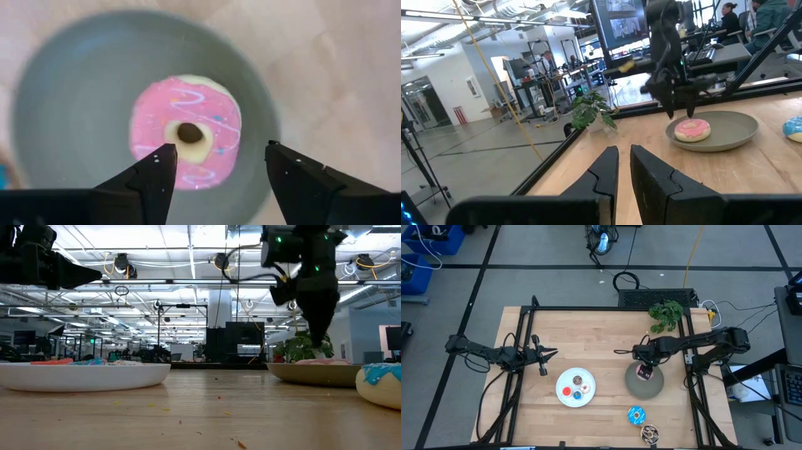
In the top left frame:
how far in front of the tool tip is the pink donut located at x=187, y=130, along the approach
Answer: roughly 3.4 cm
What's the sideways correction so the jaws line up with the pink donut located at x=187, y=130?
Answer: 2.1 cm left
